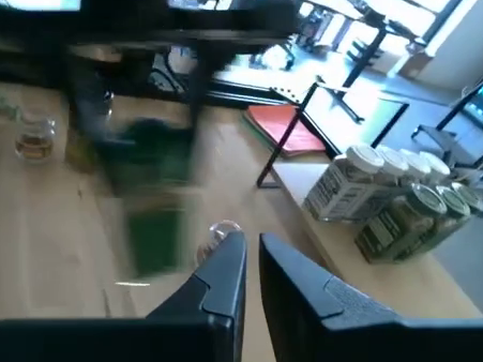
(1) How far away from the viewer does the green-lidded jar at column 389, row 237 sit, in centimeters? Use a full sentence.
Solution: In this image, the depth of the green-lidded jar at column 389, row 237 is roughly 41.6 cm.
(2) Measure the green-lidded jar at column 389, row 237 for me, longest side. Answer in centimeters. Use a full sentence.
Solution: The span of the green-lidded jar at column 389, row 237 along its longest direction is 11.1 cm.
